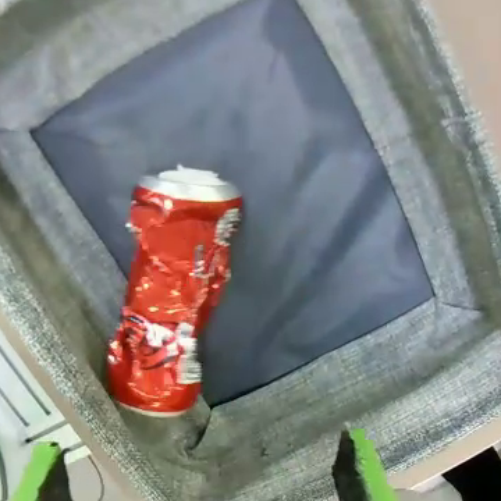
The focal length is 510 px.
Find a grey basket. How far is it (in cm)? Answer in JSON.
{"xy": [465, 181], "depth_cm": 21.6}
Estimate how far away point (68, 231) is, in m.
0.279
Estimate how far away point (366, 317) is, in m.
0.294
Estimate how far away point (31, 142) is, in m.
0.260
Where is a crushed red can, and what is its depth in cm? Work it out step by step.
Position in the image: (176, 292)
Edges: (148, 415), (193, 169)
Apparent size = sqrt((193 - 148)^2 + (415 - 169)^2) = 250 px
Actual size: about 12.6 cm
Distance = focal length * actual size / apparent size = 510 * 12.6 / 250 = 25.7 cm
